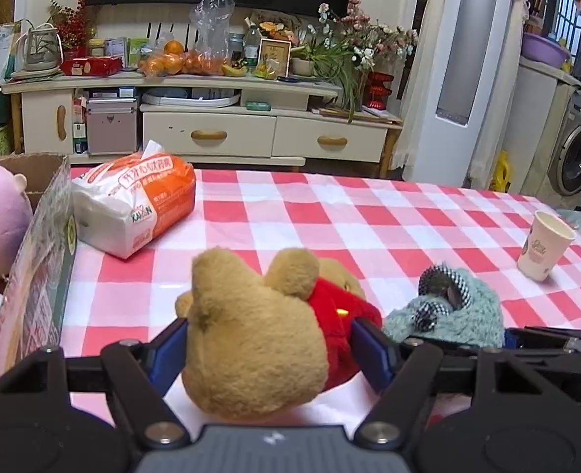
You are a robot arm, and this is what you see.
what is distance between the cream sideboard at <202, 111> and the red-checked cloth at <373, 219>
About 102.5 cm, straight-line.
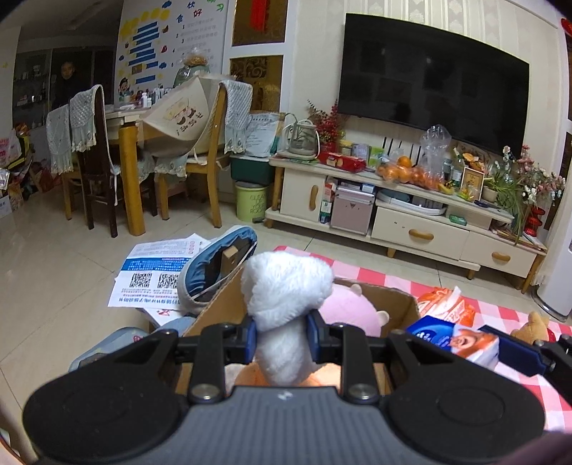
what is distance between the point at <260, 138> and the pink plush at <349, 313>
About 149.9 cm, straight-line.
